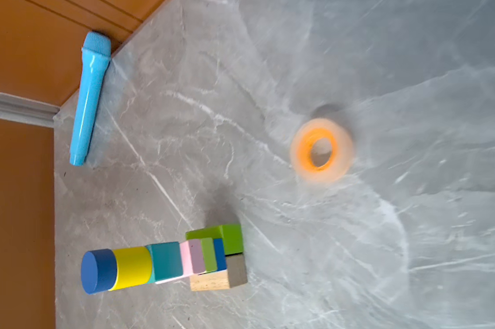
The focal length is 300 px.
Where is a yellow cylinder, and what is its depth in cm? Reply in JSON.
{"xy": [133, 258], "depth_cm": 24.8}
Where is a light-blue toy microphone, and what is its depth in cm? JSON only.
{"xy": [98, 44], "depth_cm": 52.5}
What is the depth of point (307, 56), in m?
0.287
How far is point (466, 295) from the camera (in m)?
0.198
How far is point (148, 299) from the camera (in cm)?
43.8
